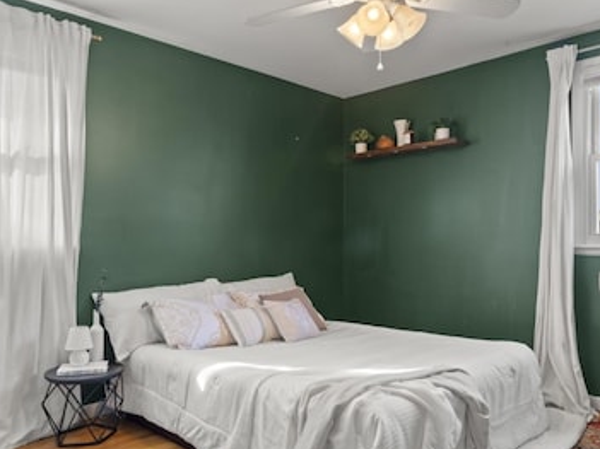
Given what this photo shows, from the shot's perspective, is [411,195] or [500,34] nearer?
[500,34]

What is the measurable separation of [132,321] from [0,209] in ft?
3.16

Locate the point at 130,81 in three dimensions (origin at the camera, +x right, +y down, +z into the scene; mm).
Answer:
(-1140, -957, 3646)

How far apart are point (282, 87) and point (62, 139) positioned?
2017 mm

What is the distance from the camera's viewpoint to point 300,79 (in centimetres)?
463

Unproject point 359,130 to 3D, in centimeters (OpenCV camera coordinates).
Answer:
(55, -84, 480)

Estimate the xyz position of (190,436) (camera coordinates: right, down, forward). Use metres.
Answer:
(-0.56, 1.10, 2.64)

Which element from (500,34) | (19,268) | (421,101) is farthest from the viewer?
(421,101)

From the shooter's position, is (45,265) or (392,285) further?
(392,285)

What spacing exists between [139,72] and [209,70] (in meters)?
0.58

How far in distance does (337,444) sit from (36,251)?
2098 mm

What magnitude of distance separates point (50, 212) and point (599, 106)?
3600mm

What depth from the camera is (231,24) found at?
354 cm

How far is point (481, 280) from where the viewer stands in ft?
13.3

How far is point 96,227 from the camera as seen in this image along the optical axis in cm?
342

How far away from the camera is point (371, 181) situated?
15.9 feet

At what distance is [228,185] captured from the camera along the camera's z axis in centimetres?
419

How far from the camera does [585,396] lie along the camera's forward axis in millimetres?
3315

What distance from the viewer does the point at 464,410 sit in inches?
86.4

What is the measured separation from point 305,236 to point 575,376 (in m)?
2.43

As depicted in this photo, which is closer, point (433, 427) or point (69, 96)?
point (433, 427)

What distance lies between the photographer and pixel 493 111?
4.04 m

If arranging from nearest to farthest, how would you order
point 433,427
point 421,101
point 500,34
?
point 433,427
point 500,34
point 421,101
